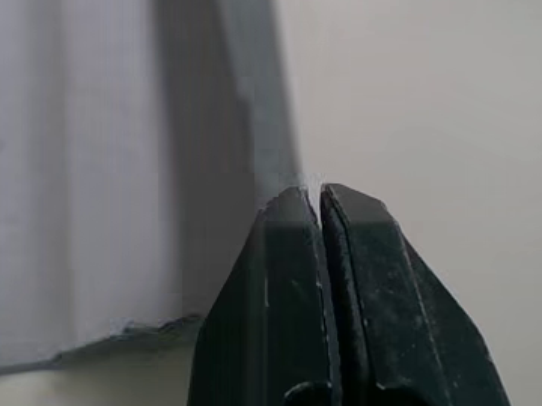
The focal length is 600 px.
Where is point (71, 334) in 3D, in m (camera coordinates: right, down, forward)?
(-0.046, 0.030, 0.137)

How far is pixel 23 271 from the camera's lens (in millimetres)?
141

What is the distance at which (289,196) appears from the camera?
8.9 cm

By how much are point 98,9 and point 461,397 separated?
138mm

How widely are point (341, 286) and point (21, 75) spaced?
0.12 metres

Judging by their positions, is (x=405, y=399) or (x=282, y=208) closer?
(x=405, y=399)

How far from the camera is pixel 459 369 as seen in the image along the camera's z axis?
0.206ft

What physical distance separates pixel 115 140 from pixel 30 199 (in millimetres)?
25

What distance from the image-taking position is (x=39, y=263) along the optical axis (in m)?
0.14

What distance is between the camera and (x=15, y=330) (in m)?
0.14

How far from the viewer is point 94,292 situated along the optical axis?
0.453 ft

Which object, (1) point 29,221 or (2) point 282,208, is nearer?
(2) point 282,208

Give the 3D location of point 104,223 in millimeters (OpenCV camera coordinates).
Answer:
(-40, 5, 142)

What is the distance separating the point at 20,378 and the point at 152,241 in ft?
0.14

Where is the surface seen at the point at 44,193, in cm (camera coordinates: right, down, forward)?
(-5.6, -0.3, 14.6)

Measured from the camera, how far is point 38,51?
6.21 inches

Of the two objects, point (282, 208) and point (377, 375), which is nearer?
point (377, 375)

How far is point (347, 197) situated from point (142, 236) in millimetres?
68

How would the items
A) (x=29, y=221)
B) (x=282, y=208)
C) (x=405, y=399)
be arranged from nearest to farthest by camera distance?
(x=405, y=399)
(x=282, y=208)
(x=29, y=221)

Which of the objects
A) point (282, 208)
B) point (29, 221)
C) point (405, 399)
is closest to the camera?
point (405, 399)

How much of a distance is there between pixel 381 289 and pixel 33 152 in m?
0.11

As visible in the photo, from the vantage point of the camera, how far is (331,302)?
73 mm

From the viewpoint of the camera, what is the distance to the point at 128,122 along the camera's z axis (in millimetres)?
147
